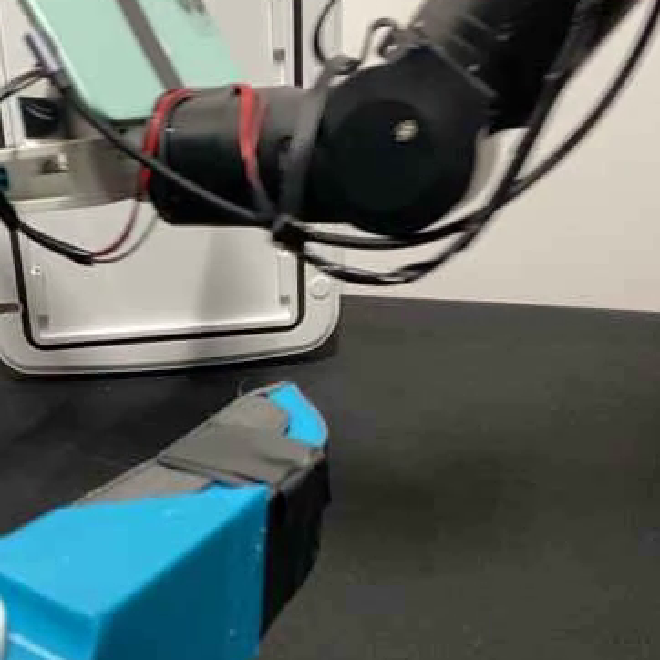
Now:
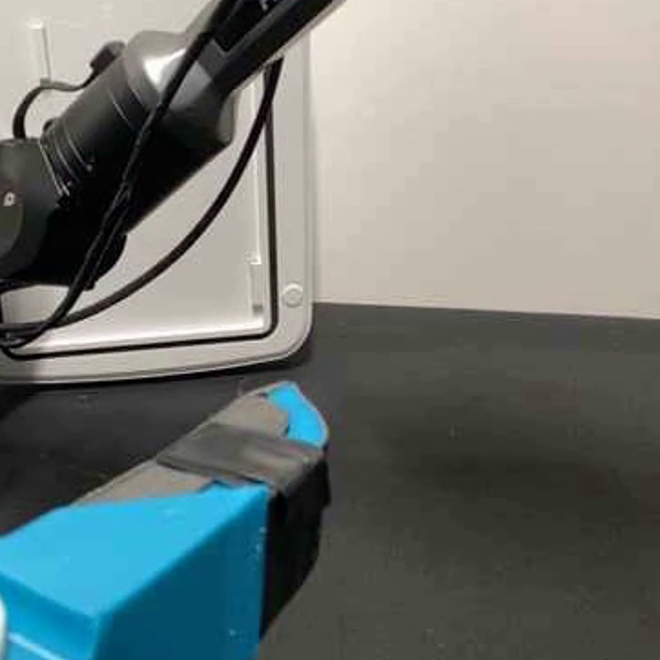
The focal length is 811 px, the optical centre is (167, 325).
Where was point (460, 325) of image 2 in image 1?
[488, 319]
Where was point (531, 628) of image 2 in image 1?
[566, 628]
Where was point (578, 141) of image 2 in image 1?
[614, 132]
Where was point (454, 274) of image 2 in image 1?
[483, 267]
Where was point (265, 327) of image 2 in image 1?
[291, 319]
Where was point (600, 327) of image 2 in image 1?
[633, 322]
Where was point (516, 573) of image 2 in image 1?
[550, 572]
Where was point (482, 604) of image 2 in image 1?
[515, 603]
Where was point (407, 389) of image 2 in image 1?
[435, 383]
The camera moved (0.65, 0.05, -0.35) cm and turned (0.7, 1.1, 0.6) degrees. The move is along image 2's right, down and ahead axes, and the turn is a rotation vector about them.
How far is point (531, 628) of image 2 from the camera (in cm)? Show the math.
Same point in image 1: (566, 628)
Lens distortion: too large to triangulate
Estimated depth ≈ 35.4 cm
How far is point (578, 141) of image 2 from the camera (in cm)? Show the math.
Same point in image 1: (614, 132)
Lens distortion: too large to triangulate
Estimated depth ≈ 66.6 cm
